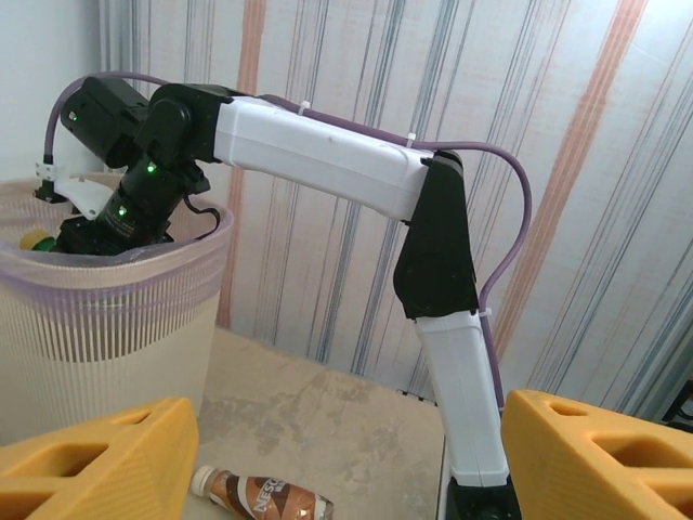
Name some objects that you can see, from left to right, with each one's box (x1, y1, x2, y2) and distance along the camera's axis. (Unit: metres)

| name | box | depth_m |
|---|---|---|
| white plastic basket | [0, 181, 233, 443] | 0.382 |
| striped curtain | [101, 0, 693, 413] | 0.575 |
| brown Nescafe bottle | [191, 466, 334, 520] | 0.458 |

